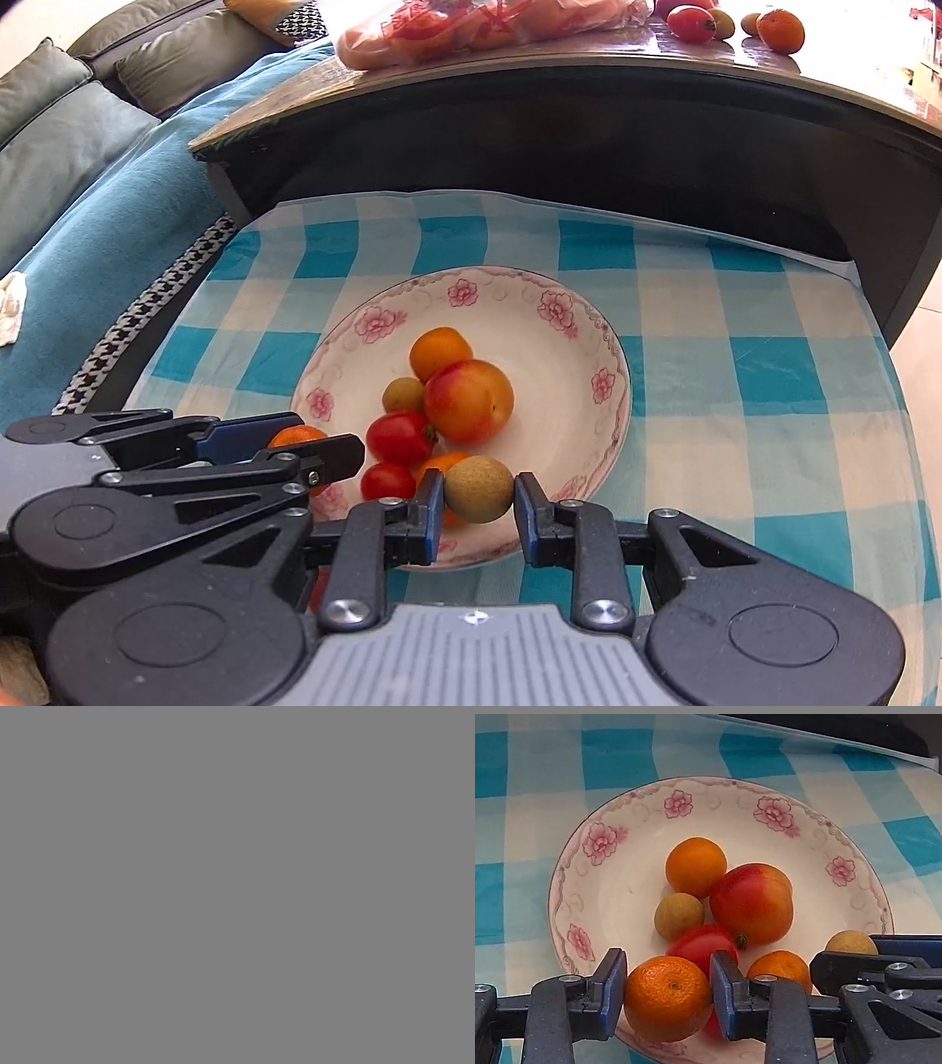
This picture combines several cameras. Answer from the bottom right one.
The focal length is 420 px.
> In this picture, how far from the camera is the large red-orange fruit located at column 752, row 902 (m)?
0.199 m
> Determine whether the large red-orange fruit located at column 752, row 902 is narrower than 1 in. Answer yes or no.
No
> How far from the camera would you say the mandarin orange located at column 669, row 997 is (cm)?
13.5 cm
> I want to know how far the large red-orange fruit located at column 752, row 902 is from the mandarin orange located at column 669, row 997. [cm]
8.0 cm
